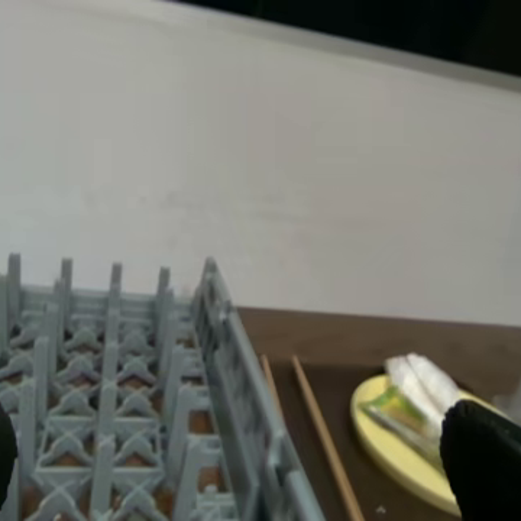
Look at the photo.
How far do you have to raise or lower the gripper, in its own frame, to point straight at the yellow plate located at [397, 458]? down: 28.1 cm
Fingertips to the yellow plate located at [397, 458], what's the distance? approx. 40.2 cm
